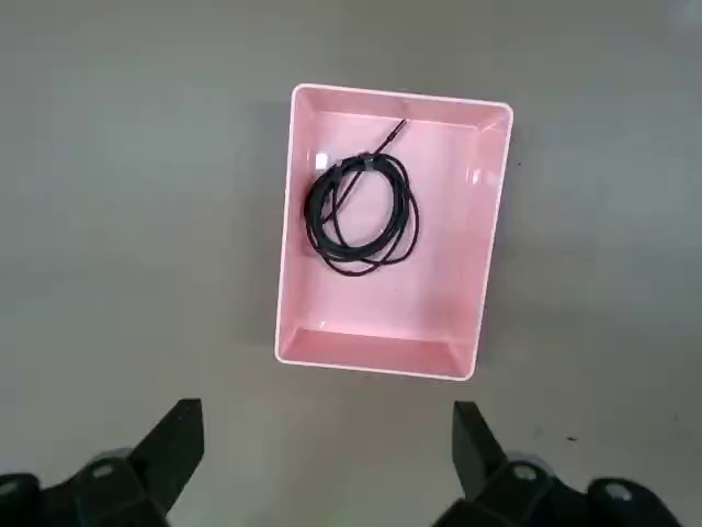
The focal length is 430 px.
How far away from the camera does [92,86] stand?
55.6 cm

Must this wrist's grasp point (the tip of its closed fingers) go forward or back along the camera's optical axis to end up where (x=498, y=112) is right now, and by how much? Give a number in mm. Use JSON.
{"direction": "forward", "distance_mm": 315}

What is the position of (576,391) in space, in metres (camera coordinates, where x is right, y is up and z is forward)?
(0.328, -0.179, 0.621)

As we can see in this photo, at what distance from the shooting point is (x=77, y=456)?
65.6 cm

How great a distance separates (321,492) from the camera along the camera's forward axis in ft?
2.163

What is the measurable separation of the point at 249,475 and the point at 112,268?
37.3 cm

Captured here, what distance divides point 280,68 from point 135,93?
19.5cm

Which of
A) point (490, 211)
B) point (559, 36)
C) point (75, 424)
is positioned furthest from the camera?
point (75, 424)

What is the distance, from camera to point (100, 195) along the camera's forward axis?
22.90 inches

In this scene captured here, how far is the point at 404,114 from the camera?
53.4 centimetres

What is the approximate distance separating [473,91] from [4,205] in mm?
656

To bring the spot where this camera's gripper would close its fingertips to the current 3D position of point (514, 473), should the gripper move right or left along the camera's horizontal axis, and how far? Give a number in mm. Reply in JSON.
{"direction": "right", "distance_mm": 45}

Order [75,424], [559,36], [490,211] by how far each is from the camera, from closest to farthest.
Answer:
[490,211], [559,36], [75,424]

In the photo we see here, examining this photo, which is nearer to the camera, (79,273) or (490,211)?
(490,211)

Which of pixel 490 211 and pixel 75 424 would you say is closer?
pixel 490 211

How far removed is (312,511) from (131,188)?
55.3cm

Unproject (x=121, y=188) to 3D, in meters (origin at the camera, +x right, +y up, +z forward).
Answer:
(-0.317, 0.111, 0.579)

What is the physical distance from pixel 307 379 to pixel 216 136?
1.189 ft

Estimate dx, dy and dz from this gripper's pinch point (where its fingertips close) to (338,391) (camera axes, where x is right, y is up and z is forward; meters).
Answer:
(-0.013, -0.129, 0.472)

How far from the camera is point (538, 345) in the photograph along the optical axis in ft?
1.997

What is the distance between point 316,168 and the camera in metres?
0.571

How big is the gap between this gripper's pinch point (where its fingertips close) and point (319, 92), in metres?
0.407

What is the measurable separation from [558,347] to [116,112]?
2.267 feet

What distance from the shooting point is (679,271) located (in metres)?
0.586

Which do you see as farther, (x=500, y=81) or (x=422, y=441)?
(x=422, y=441)

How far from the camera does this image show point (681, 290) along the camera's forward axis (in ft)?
1.937

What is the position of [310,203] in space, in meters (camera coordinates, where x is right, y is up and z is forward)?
(-0.055, 0.086, 0.559)
